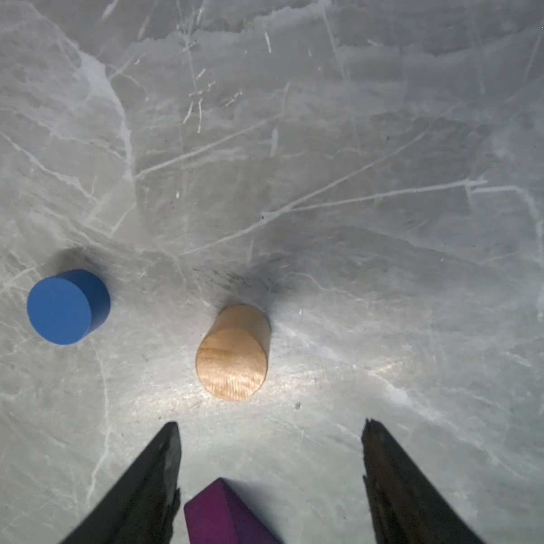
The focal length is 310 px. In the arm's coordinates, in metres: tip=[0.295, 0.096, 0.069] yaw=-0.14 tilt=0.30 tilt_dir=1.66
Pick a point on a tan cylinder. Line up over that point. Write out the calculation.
Tan cylinder: pixel (232, 350)
Going straight down, the gripper lands at: (278, 350)
Offset right in the picture ≈ -0.017 m
Offset up in the picture ≈ 0.014 m
Picture right, in the arm's axes = (cos(yaw), sin(yaw)) = (cos(-0.14), sin(-0.14)) = (0.990, -0.140)
Picture up, in the arm's axes = (-sin(yaw), cos(yaw)) = (0.140, 0.990)
Move = offset right * picture right + offset up * picture up = -0.017 * (0.990, -0.140) + 0.014 * (0.140, 0.990) = (-0.015, 0.016) m
Goal = tip + move = (0.295, 0.096) + (-0.015, 0.016) = (0.280, 0.112) m
Distance to move = sqrt((-0.015)^2 + 0.016^2) = 0.022 m
Lined up to begin with (within 0.02 m)? 0.022 >= 0.02, so no
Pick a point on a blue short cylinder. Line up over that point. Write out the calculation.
Blue short cylinder: pixel (69, 299)
Going straight down, the gripper lands at: (278, 350)
Offset right in the picture ≈ -0.092 m
Offset up in the picture ≈ 0.028 m
Picture right, in the arm's axes = (cos(yaw), sin(yaw)) = (cos(-0.14), sin(-0.14)) = (0.990, -0.140)
Picture up, in the arm's axes = (-sin(yaw), cos(yaw)) = (0.140, 0.990)
Move = offset right * picture right + offset up * picture up = -0.092 * (0.990, -0.140) + 0.028 * (0.140, 0.990) = (-0.087, 0.041) m
Goal = tip + move = (0.295, 0.096) + (-0.087, 0.041) = (0.208, 0.137) m
Distance to move = sqrt((-0.087)^2 + 0.041^2) = 0.096 m
Lined up to begin with (within 0.02 m)? 0.096 >= 0.02, so no
